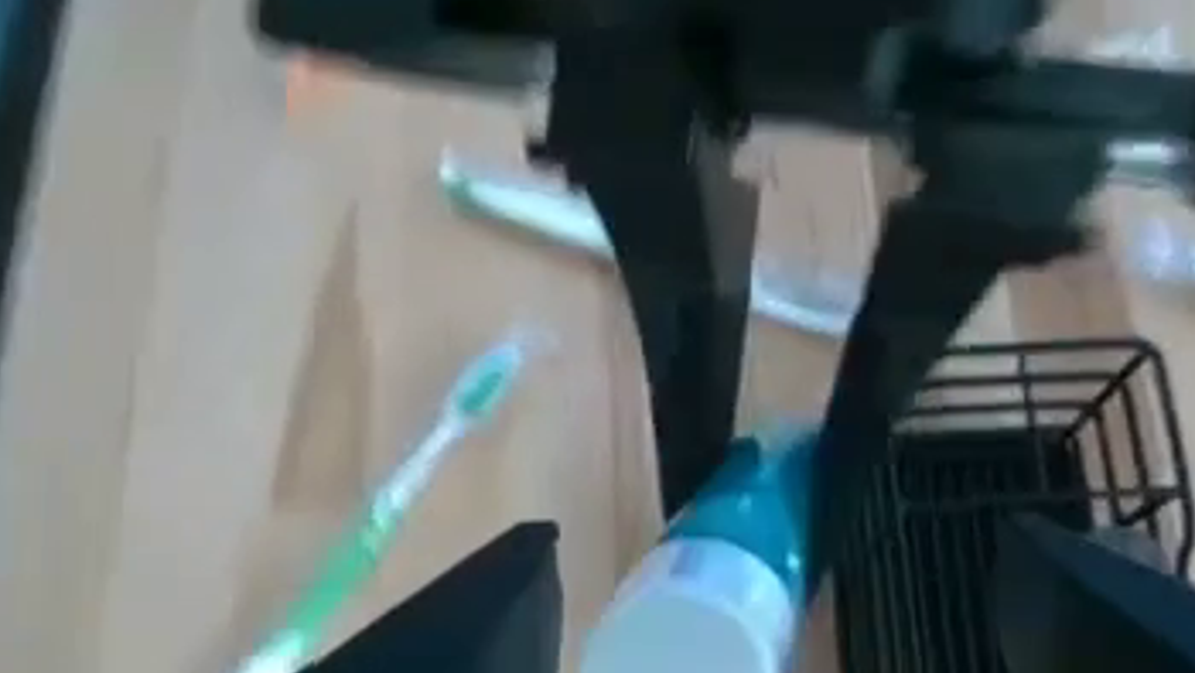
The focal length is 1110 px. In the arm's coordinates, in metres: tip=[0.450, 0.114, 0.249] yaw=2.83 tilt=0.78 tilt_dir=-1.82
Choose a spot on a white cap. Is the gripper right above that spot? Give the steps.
White cap: pixel (687, 643)
Going straight down, the gripper lands at: (793, 594)
Error right in the image ≈ -0.012 m
Error up in the image ≈ -0.006 m
Image right, in the arm's axes = (cos(yaw), sin(yaw)) = (cos(2.83), sin(2.83)) = (-0.952, 0.307)
Image up, in the arm's axes = (-sin(yaw), cos(yaw)) = (-0.307, -0.952)
Move = error right × image right + error up × image up = -0.012 × (-0.952, 0.307) + (-0.006) × (-0.307, -0.952) = (0.013, 0.002) m
Target = tip + move = (0.450, 0.114) + (0.013, 0.002) = (0.463, 0.116) m
Distance to move = √(0.013² + 0.002²) = 0.013 m
Lined up (within 0.02 m)? 0.013 < 0.02, so yes
